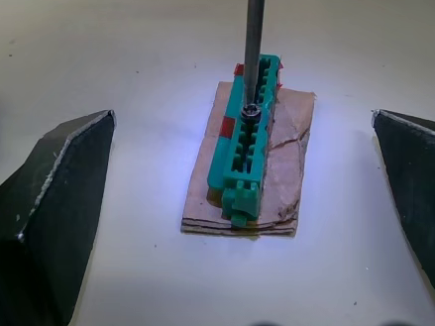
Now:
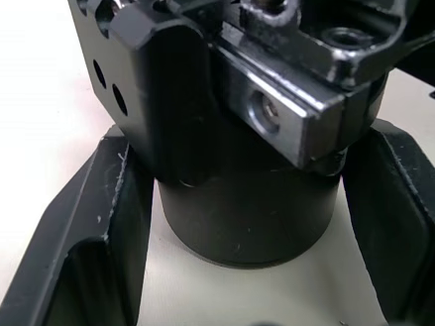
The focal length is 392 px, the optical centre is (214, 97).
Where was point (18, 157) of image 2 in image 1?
out of view
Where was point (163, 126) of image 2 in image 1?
out of view
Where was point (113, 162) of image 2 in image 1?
on the gripper
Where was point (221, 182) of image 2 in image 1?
moved
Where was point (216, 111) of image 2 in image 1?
out of view
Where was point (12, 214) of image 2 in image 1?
out of view
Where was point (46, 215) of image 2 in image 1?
on the gripper
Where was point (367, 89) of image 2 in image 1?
on the gripper
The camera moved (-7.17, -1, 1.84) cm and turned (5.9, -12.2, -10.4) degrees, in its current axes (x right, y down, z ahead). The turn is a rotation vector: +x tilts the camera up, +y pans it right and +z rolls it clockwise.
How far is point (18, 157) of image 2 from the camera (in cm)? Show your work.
Same point in image 1: out of view, so can't triangulate
Estimated depth ~ 12.1 cm
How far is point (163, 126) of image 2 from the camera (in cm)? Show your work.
Same point in image 1: out of view, so can't triangulate
Estimated depth ~ 6.1 cm
